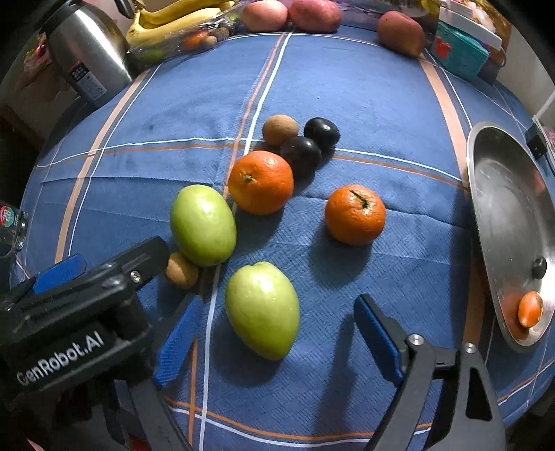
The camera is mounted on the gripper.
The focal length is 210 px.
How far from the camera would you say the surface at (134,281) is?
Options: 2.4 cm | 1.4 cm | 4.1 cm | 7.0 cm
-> 7.0 cm
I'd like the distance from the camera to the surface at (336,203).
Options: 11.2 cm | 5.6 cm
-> 11.2 cm
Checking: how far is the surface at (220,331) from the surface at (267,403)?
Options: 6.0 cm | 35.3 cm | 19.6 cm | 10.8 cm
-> 6.0 cm
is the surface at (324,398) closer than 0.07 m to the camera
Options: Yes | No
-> No
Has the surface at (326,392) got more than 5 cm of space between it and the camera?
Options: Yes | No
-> Yes
